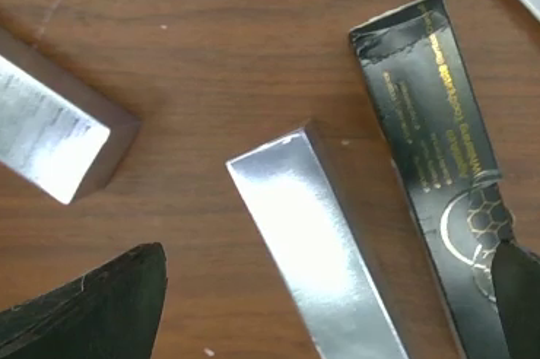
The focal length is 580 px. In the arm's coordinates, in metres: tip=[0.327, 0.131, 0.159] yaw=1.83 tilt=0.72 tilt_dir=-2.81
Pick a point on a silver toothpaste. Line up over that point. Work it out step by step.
Silver toothpaste: at (337, 286)
Going straight down, the gripper lands at: (347, 179)
Gap right in the picture ≈ -0.002 m
Gap up in the picture ≈ -0.044 m
Picture right, in the arm's axes = (cos(yaw), sin(yaw)) = (cos(1.83), sin(1.83)) = (-0.256, 0.967)
Picture up, in the arm's axes = (-sin(yaw), cos(yaw)) = (-0.967, -0.256)
Move = gap right × picture right + gap up × picture up = -0.002 × (-0.256, 0.967) + (-0.044) × (-0.967, -0.256) = (0.043, 0.009) m
Target = tip + move = (0.327, 0.131) + (0.043, 0.009) = (0.370, 0.140) m
Distance to move = √(0.043² + 0.009²) = 0.044 m
Lined up before moving (within 0.02 m)? 0.044 ≥ 0.02, so no
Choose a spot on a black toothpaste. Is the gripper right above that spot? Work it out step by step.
Black toothpaste: at (445, 177)
Going straight down, the gripper lands at: (347, 179)
Gap right in the picture ≈ 0.043 m
Gap up in the picture ≈ 0.007 m
Picture right, in the arm's axes = (cos(yaw), sin(yaw)) = (cos(1.83), sin(1.83)) = (-0.256, 0.967)
Picture up, in the arm's axes = (-sin(yaw), cos(yaw)) = (-0.967, -0.256)
Move = gap right × picture right + gap up × picture up = 0.043 × (-0.256, 0.967) + 0.007 × (-0.967, -0.256) = (-0.018, 0.040) m
Target = tip + move = (0.327, 0.131) + (-0.018, 0.040) = (0.309, 0.171) m
Distance to move = √((-0.018)² + 0.040²) = 0.044 m
Lined up (within 0.02 m)? 0.044 ≥ 0.02, so no
